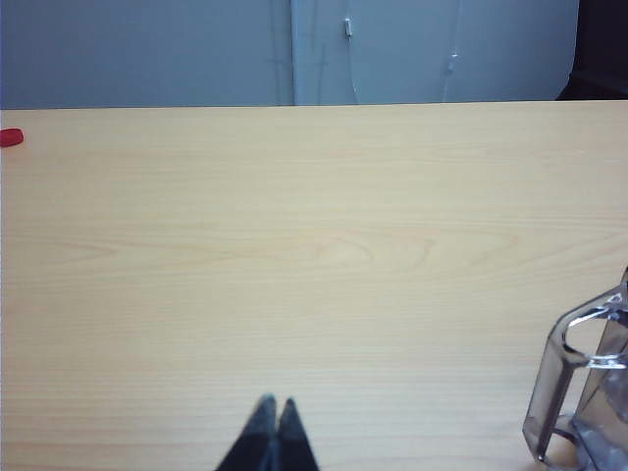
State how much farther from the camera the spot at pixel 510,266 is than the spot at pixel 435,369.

3.3 in

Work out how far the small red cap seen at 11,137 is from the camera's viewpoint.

22.3 in

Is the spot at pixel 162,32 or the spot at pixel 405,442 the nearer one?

the spot at pixel 405,442

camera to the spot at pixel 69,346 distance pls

11.3 in

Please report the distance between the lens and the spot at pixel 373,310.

12.3 in

